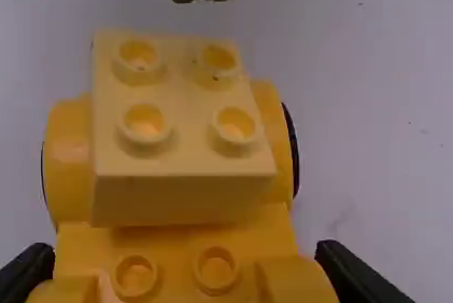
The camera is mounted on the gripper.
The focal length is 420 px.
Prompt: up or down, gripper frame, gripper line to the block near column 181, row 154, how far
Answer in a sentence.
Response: In the eye-in-hand camera, the up/down gap between the gripper's aim and the block near column 181, row 154 is 1.3 inches up.

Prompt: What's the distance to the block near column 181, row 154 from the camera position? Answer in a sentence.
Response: The estimated depth of the block near column 181, row 154 from the camera is 2.9 inches.

